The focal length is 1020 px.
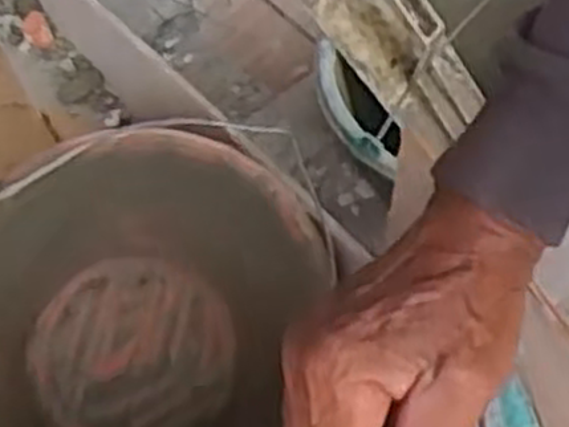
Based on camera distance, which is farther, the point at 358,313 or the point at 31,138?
the point at 31,138

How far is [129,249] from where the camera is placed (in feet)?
2.529

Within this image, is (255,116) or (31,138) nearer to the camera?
(31,138)

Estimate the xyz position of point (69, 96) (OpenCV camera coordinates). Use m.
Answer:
(-0.169, -0.092, 0.815)

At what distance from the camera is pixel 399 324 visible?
34.0 centimetres

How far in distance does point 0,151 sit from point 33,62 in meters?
0.096

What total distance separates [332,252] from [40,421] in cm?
24.6

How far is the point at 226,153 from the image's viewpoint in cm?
66.7

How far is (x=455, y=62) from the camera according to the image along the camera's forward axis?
962 millimetres

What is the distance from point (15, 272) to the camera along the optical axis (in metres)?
0.699

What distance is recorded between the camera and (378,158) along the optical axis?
836mm

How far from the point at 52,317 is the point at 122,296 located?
53 mm

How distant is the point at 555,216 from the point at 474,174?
0.118 ft

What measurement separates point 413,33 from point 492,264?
60.1 centimetres

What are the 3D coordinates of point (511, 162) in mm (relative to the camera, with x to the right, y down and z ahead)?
(80, -18, 355)

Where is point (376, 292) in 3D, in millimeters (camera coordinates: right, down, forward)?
(32, 27, 352)

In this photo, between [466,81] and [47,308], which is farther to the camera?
[466,81]

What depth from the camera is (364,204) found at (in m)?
1.024

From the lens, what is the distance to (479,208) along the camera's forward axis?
1.175 ft

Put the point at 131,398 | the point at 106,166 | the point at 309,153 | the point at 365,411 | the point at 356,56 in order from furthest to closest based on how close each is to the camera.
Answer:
1. the point at 309,153
2. the point at 356,56
3. the point at 131,398
4. the point at 106,166
5. the point at 365,411

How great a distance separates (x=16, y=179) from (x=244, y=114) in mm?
479

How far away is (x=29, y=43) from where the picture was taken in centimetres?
83.0

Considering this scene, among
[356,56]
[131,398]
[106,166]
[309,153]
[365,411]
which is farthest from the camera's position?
[309,153]
